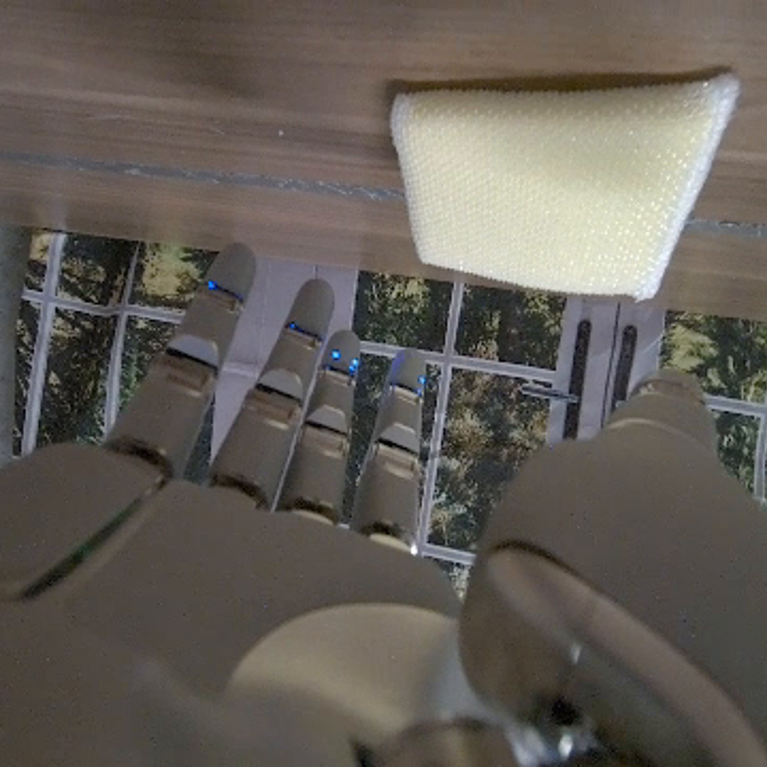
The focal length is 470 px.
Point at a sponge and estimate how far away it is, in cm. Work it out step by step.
Position in the image: (495, 173)
Edges: (407, 201), (700, 186)
Apparent size = sqrt((700 - 407)**2 + (201 - 186)**2) = 293 px
Physical size ~ 9.8 cm
Distance = focal length * physical size / apparent size = 470 * 9.8 / 293 = 15.7 cm
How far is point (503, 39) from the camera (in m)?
0.134
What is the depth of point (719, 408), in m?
0.488
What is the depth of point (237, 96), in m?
0.189
